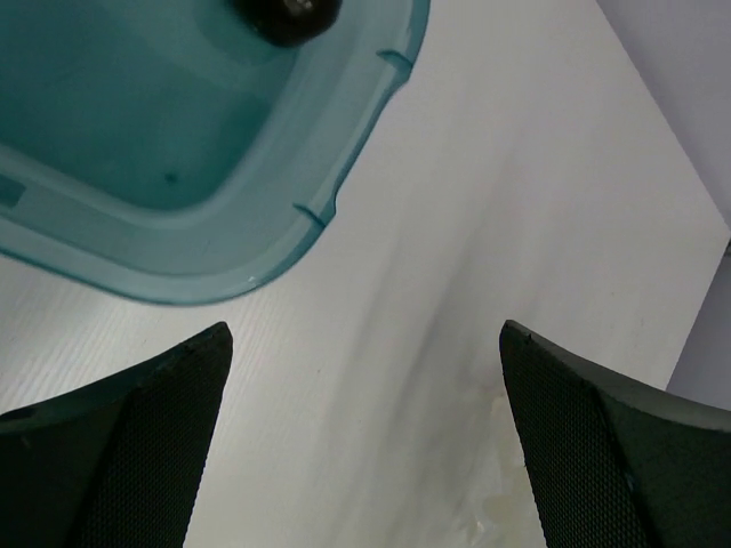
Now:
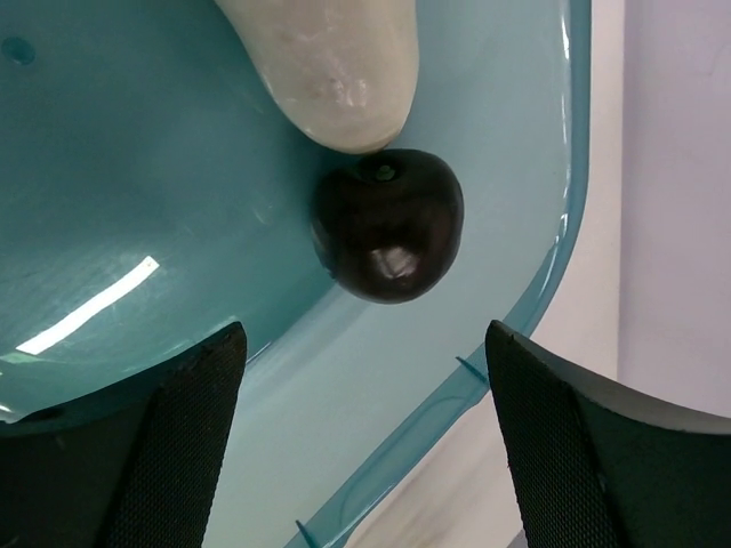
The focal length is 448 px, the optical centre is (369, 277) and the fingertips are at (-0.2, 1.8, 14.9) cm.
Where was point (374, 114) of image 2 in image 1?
out of view
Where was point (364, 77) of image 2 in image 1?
out of view
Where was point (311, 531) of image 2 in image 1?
[310, 208]
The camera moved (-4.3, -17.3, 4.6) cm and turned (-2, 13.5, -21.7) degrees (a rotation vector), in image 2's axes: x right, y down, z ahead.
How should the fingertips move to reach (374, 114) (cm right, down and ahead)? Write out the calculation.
Same point in image 1: out of view, so can't triangulate
Estimated depth ≈ 14.6 cm
Right of the camera = (x - centre x) * depth / focal length = (374 - 369) * 14.6 / 448 = 0.2 cm
Down from the camera = (y - centre y) * depth / focal length = (114 - 277) * 14.6 / 448 = -5.3 cm
From the fingertips = (right, down, depth) - fingertips = (0.2, -5.3, 14.6) - (-0.2, 1.8, 14.9) = (0.4, -7.1, -0.3) cm
Between the fingers? no
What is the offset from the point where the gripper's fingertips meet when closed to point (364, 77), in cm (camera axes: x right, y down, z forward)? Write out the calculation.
Same point in image 1: out of view, so can't triangulate
Estimated depth ≈ 13.3 cm
Right of the camera = (x - centre x) * depth / focal length = (364 - 369) * 13.3 / 448 = -0.1 cm
Down from the camera = (y - centre y) * depth / focal length = (77 - 277) * 13.3 / 448 = -5.9 cm
From the fingertips = (right, down, depth) - fingertips = (-0.1, -5.9, 13.3) - (-0.2, 1.8, 14.9) = (0.1, -7.7, -1.6) cm
Between the fingers? no
